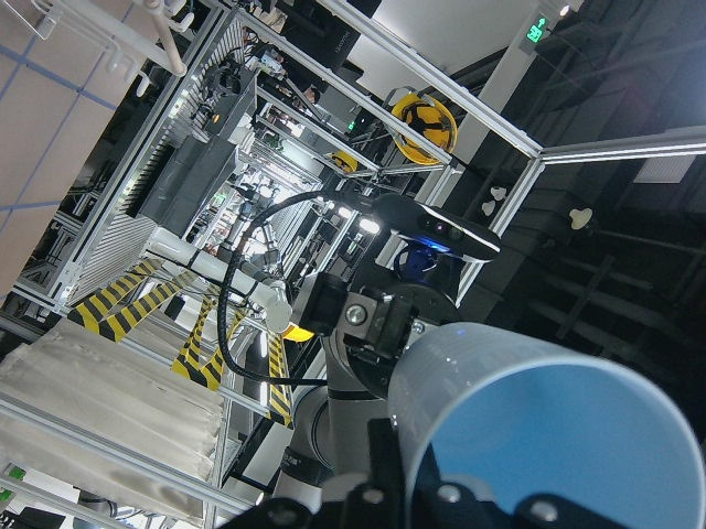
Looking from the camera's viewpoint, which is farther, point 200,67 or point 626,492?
point 200,67

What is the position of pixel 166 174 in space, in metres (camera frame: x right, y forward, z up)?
(-0.754, 2.030, 0.365)

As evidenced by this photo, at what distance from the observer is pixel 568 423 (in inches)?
6.54

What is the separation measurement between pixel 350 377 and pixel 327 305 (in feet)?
0.631

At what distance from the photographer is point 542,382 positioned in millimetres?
177

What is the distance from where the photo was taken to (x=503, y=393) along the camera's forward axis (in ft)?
0.624

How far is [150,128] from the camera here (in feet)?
5.510

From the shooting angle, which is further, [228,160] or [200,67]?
[228,160]

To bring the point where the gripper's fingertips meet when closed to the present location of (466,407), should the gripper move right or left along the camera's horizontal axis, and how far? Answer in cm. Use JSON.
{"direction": "right", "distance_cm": 2.9}

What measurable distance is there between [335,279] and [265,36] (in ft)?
5.420

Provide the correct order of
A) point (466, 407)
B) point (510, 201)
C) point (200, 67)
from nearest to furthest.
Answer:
1. point (466, 407)
2. point (510, 201)
3. point (200, 67)

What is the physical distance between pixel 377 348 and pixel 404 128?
1.644 m

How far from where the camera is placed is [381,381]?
0.290m

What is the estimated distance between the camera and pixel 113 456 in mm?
1316

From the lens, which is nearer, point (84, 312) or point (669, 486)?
point (669, 486)

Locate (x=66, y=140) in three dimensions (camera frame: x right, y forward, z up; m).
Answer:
(-0.548, 0.967, 0.239)

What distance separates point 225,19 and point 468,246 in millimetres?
1611

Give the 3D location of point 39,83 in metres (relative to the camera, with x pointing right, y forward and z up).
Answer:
(-0.465, 0.747, 0.269)

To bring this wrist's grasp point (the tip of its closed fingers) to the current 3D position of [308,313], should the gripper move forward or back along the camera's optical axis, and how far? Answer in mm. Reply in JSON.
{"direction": "forward", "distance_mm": 83}

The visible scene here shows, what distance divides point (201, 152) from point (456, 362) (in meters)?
2.038

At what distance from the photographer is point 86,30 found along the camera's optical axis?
76.4 cm

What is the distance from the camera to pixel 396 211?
34.5 cm

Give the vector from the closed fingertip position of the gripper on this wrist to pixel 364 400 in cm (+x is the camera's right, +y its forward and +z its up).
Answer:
(-0.5, 25.7, -5.2)

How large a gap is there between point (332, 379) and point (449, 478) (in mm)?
255

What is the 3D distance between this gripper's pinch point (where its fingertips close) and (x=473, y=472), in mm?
47

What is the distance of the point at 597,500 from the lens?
15.4 centimetres

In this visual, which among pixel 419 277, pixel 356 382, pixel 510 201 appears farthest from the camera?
pixel 510 201
